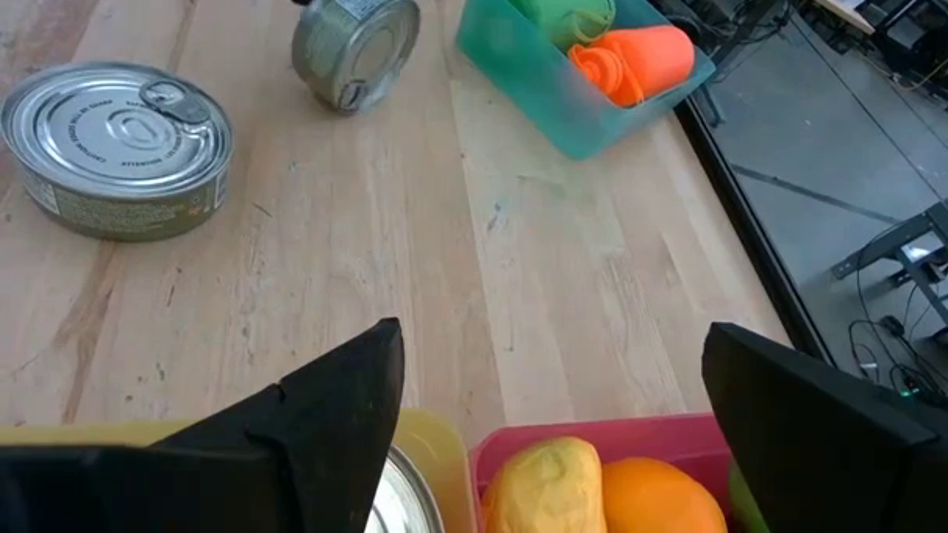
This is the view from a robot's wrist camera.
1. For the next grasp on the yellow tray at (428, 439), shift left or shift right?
My answer: left.
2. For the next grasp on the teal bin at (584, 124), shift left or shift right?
My answer: right.
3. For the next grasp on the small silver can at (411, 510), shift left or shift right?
My answer: left.
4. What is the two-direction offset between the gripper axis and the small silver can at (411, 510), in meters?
Go 0.037 meters left and 0.068 meters down.
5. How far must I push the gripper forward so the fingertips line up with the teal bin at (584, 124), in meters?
0.336 meters more.
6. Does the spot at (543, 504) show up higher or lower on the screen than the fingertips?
The spot at (543, 504) is lower in the photo.
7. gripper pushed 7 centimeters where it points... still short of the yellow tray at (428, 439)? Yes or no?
no
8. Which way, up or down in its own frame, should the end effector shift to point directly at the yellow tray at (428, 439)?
It's down in the gripper's frame.
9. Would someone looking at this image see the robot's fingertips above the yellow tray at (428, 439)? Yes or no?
Yes.
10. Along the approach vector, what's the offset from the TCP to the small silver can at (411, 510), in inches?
Roughly 0.6 inches.
